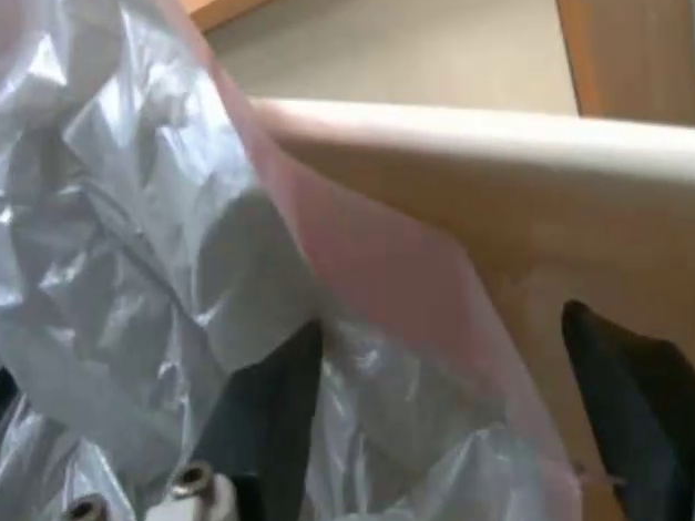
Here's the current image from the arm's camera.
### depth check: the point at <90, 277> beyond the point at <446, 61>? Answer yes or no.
no

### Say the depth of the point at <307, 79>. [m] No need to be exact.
Estimated at 0.39m.

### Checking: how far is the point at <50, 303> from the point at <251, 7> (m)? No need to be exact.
roughly 0.26m

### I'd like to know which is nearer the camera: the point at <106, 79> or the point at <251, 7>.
The point at <106, 79> is nearer the lens.

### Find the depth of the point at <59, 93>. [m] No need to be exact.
Roughly 0.12m.

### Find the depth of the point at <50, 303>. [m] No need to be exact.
Maybe 0.14m.

